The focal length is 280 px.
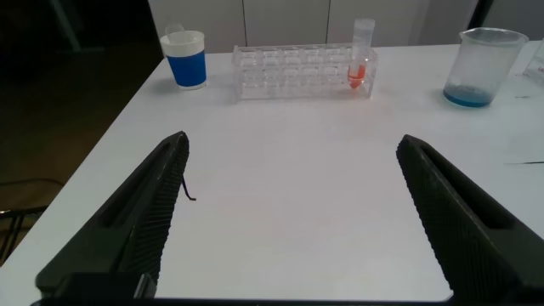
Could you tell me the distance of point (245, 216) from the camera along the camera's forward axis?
30.1 centimetres

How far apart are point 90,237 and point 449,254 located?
0.341ft

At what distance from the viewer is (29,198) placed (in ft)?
4.477

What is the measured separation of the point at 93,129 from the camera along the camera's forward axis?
71.46 inches

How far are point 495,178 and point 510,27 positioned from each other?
1.659 metres

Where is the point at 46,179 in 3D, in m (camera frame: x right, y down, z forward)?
(-1.187, 0.147, 1.462)

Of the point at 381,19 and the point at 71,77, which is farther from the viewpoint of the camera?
the point at 71,77

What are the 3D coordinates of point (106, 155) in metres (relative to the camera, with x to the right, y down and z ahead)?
(-0.228, 0.005, 0.389)

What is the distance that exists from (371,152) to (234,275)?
237 millimetres

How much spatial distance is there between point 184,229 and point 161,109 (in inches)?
10.40

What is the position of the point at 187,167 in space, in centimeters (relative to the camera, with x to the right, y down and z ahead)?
(-10.5, 2.0, 36.3)

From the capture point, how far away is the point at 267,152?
1.243 feet

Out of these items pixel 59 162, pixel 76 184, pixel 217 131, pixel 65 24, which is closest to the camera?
pixel 76 184

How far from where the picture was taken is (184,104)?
48.9 cm

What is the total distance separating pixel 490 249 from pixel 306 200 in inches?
9.75

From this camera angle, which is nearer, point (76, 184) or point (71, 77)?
point (76, 184)

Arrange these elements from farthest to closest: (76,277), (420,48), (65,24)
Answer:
(65,24) → (420,48) → (76,277)

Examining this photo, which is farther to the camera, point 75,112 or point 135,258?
point 75,112

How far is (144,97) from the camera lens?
1.688 ft

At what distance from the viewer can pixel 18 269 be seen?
26.3 cm

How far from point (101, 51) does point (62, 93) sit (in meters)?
0.948

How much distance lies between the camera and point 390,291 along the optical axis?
0.767 ft

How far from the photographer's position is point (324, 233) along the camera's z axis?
280mm
